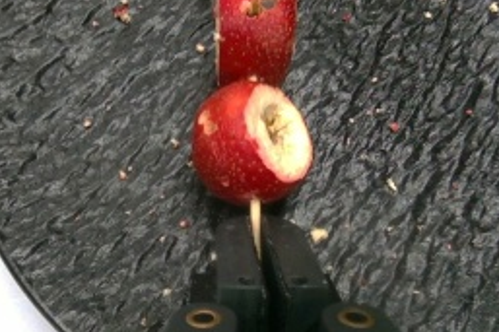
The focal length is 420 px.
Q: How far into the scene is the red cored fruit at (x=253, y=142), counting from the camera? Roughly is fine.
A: 3in
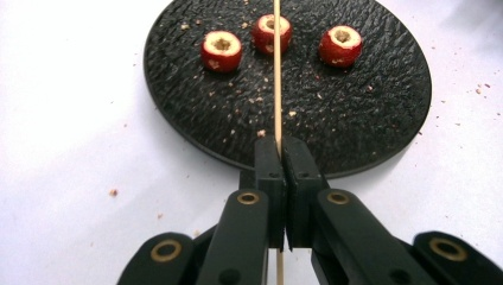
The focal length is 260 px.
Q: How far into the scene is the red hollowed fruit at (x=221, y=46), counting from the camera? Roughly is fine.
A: 7in
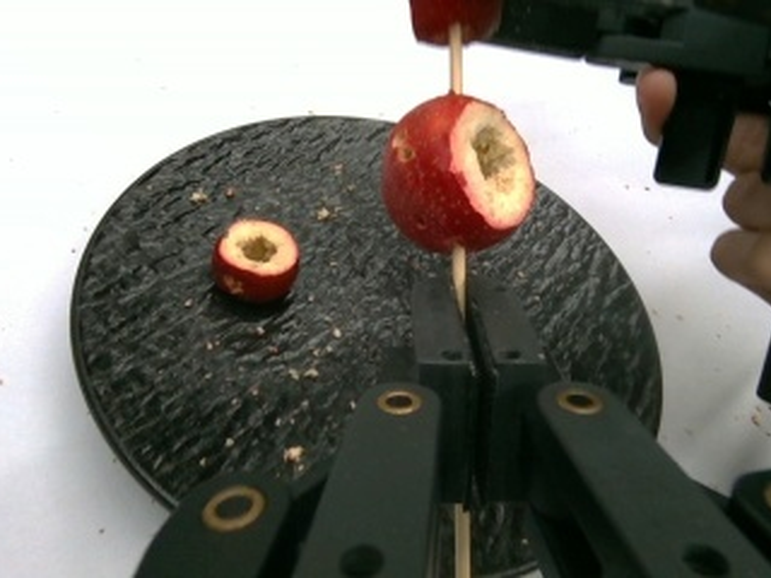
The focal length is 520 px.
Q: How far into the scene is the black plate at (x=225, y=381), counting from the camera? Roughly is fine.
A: 6in
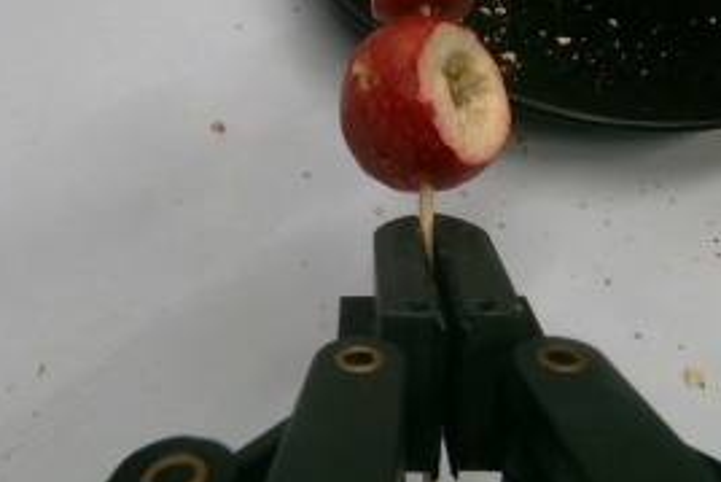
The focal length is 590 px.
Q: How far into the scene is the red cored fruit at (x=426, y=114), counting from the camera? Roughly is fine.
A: 3in
